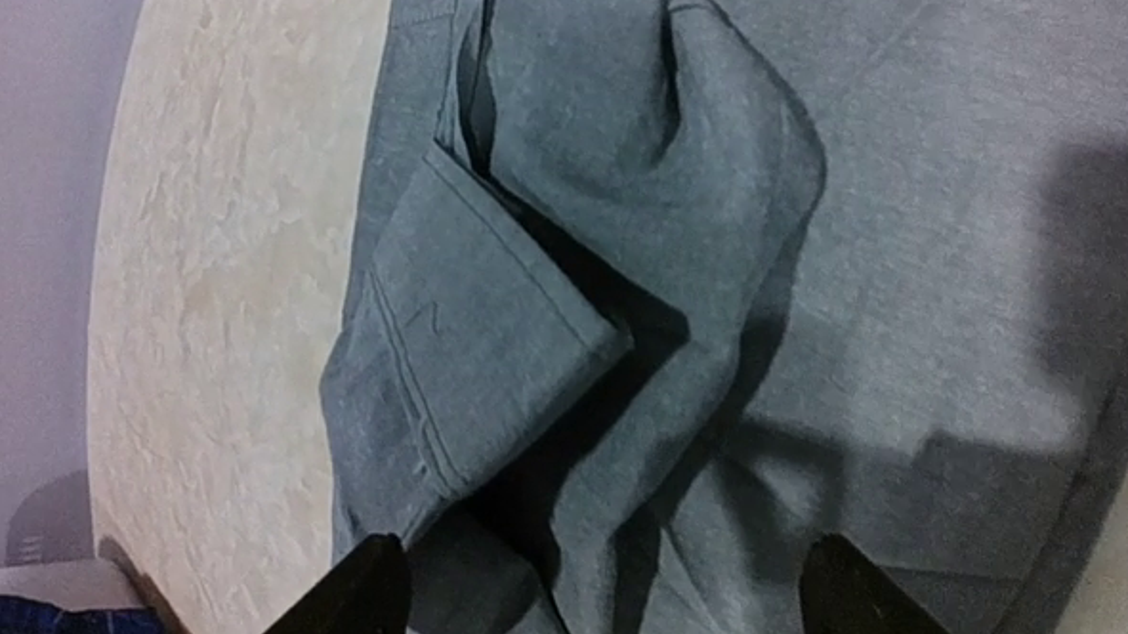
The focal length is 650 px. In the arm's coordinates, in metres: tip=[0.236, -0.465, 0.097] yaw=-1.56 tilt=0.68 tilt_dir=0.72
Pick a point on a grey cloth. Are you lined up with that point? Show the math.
Grey cloth: pixel (693, 20)
Going straight down, the gripper lands at: (748, 453)
Offset right in the picture ≈ -0.006 m
Offset up in the picture ≈ 0.110 m
Picture right, in the arm's axes = (cos(yaw), sin(yaw)) = (cos(-1.56), sin(-1.56)) = (0.011, -1.000)
Picture up, in the arm's axes = (-sin(yaw), cos(yaw)) = (1.000, 0.011)
Move = offset right * picture right + offset up * picture up = -0.006 * (0.011, -1.000) + 0.110 * (1.000, 0.011) = (0.110, 0.007) m
Target = tip + move = (0.236, -0.465) + (0.110, 0.007) = (0.346, -0.458) m
Distance to move = sqrt(0.110^2 + 0.007^2) = 0.110 m
Lined up (within 0.02 m)? 0.110 >= 0.02, so no
